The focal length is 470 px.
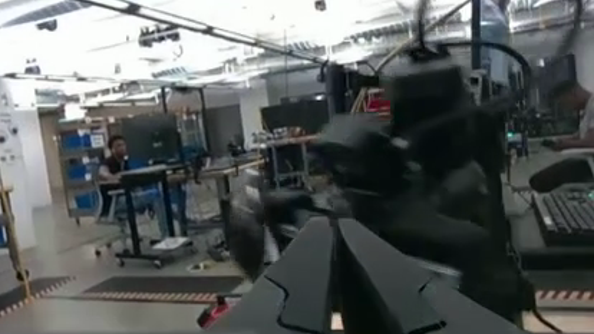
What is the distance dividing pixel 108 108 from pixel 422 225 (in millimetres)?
6276

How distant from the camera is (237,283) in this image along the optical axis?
3897mm

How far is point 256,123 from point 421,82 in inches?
224.61

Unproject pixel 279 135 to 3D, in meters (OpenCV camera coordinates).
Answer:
(-0.233, -0.404, 5.925)

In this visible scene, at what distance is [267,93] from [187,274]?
2.633 m

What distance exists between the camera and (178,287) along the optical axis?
12.979ft

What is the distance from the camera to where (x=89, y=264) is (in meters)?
4.880

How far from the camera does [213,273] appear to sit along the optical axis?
13.796 ft

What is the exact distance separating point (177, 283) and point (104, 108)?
117.59 inches

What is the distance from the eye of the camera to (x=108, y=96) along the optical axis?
19.487ft

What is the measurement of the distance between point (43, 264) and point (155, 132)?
196.0cm

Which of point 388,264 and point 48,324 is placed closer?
point 388,264

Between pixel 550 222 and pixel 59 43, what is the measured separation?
5926mm

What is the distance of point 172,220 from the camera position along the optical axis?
5.147m

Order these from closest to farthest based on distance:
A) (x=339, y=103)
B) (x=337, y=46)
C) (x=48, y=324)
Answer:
(x=339, y=103) < (x=48, y=324) < (x=337, y=46)

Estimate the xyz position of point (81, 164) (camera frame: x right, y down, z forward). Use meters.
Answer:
(-2.818, -0.039, 6.000)

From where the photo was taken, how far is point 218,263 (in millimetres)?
4543

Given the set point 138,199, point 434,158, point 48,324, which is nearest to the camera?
point 434,158

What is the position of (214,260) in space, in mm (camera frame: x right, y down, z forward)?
(-818, 920, 4605)

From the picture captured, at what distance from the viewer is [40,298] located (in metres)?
3.972

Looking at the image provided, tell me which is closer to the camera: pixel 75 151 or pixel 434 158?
pixel 434 158

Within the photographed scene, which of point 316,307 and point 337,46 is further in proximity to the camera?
point 337,46

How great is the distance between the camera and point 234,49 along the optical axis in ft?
19.474
